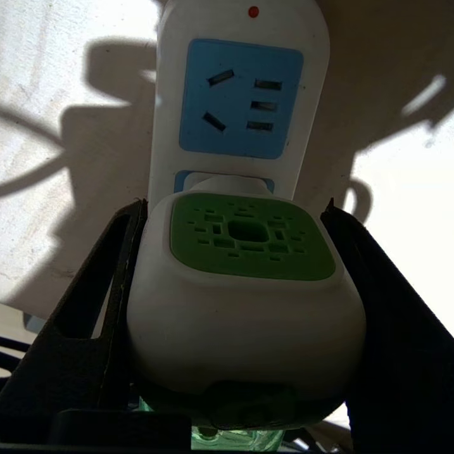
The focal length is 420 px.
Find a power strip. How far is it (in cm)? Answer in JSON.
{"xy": [237, 94], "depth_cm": 11.3}
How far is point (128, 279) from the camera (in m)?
0.092
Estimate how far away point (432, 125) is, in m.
0.171
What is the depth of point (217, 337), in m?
0.071
